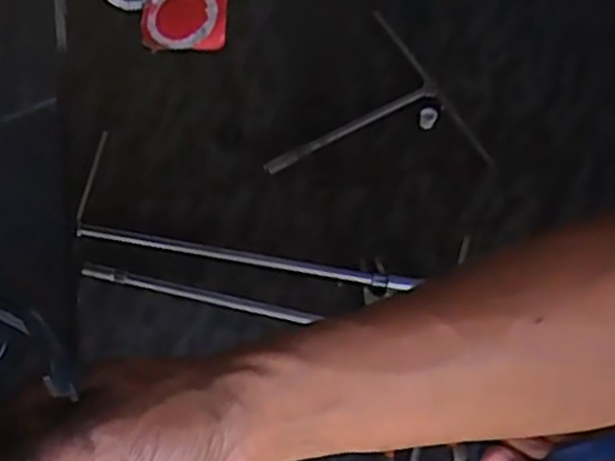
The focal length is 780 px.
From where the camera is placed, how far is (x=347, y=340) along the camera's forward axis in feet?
1.04

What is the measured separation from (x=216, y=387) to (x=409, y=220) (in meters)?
0.39

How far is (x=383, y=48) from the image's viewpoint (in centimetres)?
73.2

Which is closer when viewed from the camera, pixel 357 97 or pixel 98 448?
pixel 98 448

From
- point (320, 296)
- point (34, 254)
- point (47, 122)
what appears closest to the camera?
point (34, 254)

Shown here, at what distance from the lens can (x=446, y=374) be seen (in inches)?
12.57

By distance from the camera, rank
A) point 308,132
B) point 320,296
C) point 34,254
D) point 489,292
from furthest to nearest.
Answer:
point 308,132
point 320,296
point 489,292
point 34,254

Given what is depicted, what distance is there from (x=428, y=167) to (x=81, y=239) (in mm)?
298

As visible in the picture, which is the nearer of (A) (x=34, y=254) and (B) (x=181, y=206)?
(A) (x=34, y=254)

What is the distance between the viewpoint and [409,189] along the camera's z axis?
0.67 metres

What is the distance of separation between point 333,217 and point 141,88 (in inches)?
8.17

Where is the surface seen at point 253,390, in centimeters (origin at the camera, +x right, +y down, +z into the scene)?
(-2.2, 6.4, 30.1)

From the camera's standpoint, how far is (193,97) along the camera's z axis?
700mm

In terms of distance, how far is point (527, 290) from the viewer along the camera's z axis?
325 mm

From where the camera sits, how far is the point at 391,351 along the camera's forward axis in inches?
12.53

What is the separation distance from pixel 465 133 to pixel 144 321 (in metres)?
0.32

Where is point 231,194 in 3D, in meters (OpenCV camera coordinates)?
(-0.067, -0.029, 0.675)

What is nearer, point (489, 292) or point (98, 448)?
point (98, 448)

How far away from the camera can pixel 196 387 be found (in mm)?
289

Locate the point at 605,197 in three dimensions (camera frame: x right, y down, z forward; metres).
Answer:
(0.247, -0.025, 0.685)

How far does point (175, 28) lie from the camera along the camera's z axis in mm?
739

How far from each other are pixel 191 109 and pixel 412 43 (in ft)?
0.69

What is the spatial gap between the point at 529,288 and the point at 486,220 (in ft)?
1.09
